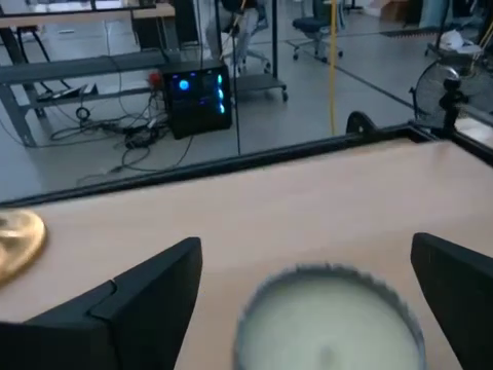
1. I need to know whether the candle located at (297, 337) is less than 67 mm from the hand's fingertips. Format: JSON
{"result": true}
